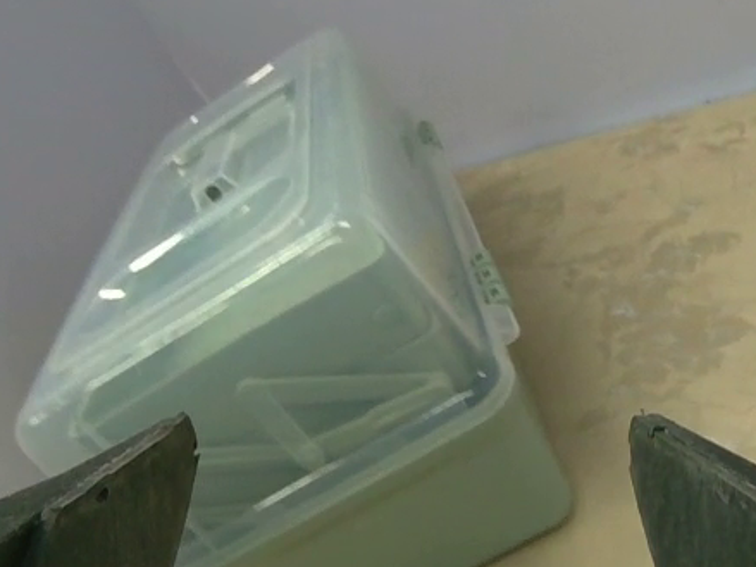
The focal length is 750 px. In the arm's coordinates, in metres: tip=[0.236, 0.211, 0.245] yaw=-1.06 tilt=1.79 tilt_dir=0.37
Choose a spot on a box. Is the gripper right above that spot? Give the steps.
Box: pixel (283, 371)
Going straight down, the gripper lands: below the image
Error right in the image ≈ -0.102 m
Error up in the image ≈ 0.144 m
Image right, in the arm's axes = (cos(yaw), sin(yaw)) = (cos(-1.06), sin(-1.06)) = (0.489, -0.872)
Image up, in the arm's axes = (-sin(yaw), cos(yaw)) = (0.872, 0.489)
Move = error right × image right + error up × image up = -0.102 × (0.489, -0.872) + 0.144 × (0.872, 0.489) = (0.076, 0.159) m
New position = tip + move = (0.236, 0.211) + (0.076, 0.159) = (0.312, 0.370) m
Length of the move = √(0.076² + 0.159²) = 0.176 m
Lined up (within 0.02 m)? 0.176 ≥ 0.02, so no
